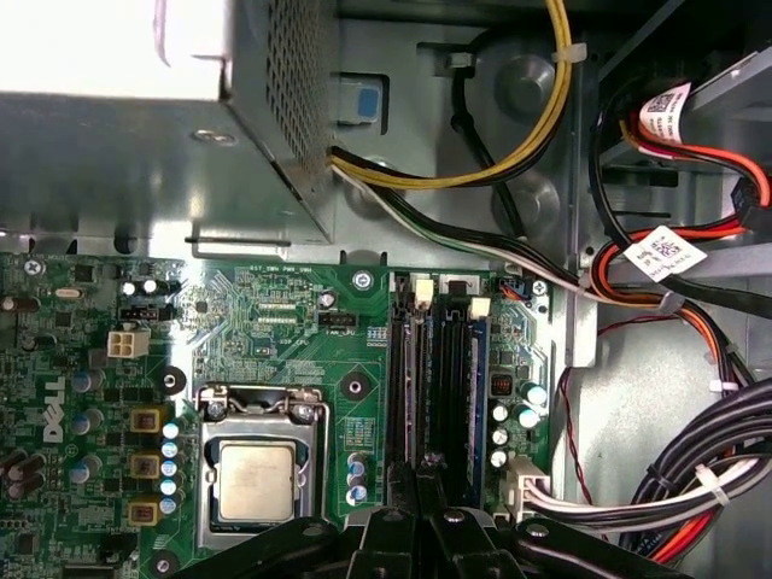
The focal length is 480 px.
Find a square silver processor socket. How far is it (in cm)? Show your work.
Position in the image: (256, 477)
Edges: (253, 522), (255, 442)
Apparent size = √((255 - 253)² + (522 - 442)²) = 80 px
Real size ≈ 3.2 cm
Distance = focal length · real size / apparent size = 480 · 3.2 / 80 = 19.2 cm
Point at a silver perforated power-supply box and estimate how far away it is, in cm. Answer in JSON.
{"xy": [122, 145], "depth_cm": 7.3}
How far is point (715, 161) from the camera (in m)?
0.130
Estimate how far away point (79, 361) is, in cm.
19.2
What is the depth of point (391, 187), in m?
0.174
